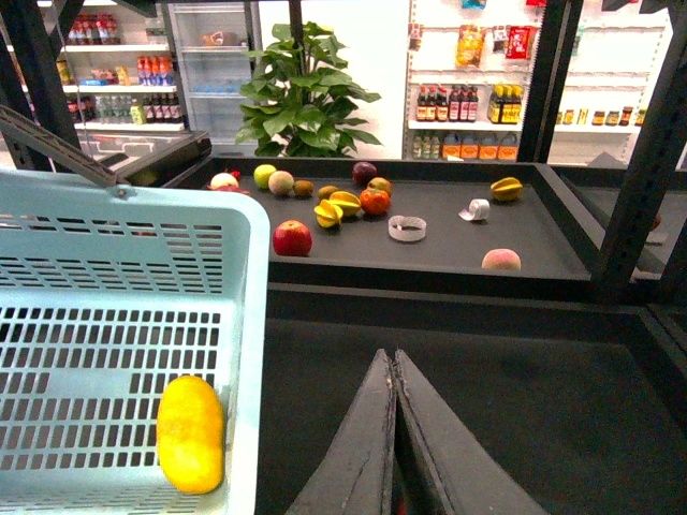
> Need the closer of the shelf at [451, 258] and point [8, 238] to the camera.
point [8, 238]
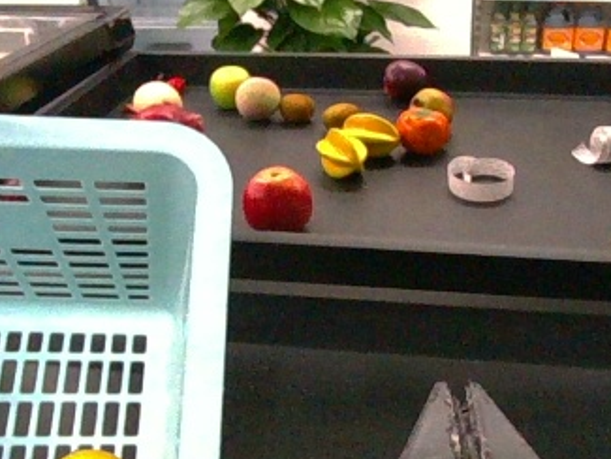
> Need the closer of the tape roll at [482, 177] and the basket at [2, 224] to the camera.
the basket
